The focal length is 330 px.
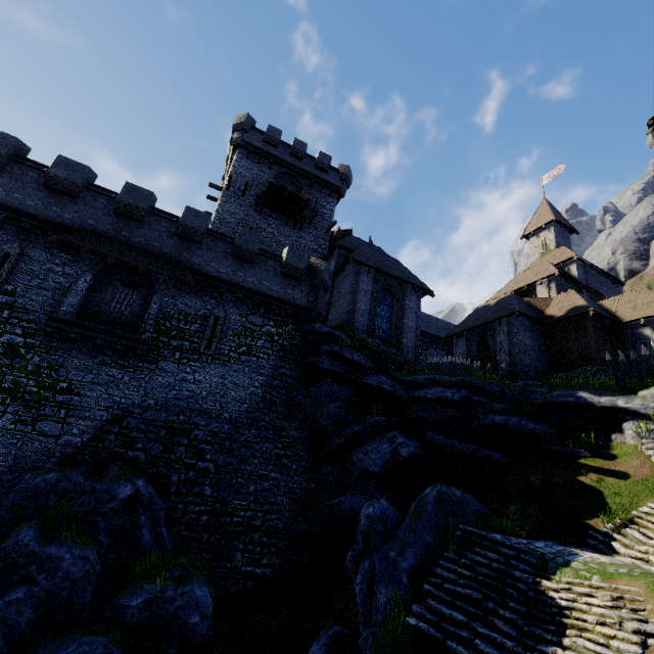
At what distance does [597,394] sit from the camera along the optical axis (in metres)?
14.8

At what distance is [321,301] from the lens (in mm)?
20281

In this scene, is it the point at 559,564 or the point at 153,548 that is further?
the point at 153,548

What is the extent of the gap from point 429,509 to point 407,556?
194 centimetres

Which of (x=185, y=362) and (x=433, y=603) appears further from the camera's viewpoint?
(x=185, y=362)

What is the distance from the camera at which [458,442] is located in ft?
51.5

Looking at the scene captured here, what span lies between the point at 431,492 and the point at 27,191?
22133mm

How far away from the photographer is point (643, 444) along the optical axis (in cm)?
1321

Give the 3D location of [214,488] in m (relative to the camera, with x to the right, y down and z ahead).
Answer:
(-5.09, 7.31, 14.75)

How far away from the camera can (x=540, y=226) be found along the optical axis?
125ft

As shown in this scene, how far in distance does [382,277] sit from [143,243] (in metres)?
15.0

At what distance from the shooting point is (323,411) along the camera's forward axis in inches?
685

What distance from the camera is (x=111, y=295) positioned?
53.7 feet

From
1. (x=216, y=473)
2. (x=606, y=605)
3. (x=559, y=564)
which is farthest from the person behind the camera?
(x=216, y=473)

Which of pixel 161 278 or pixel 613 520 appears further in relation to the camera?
pixel 161 278

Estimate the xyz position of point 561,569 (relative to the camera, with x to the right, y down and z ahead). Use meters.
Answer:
(6.14, 6.35, 8.56)

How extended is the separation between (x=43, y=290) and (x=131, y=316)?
3616 mm

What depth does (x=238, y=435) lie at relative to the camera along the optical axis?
53.3ft

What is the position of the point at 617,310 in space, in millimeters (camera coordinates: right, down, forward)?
(21032, -1220, 23656)

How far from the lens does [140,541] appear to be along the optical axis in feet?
39.6

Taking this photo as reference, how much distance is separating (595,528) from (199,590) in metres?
13.6

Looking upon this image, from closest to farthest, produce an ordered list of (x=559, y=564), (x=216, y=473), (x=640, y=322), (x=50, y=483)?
(x=559, y=564), (x=50, y=483), (x=216, y=473), (x=640, y=322)

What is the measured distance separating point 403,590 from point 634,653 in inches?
194
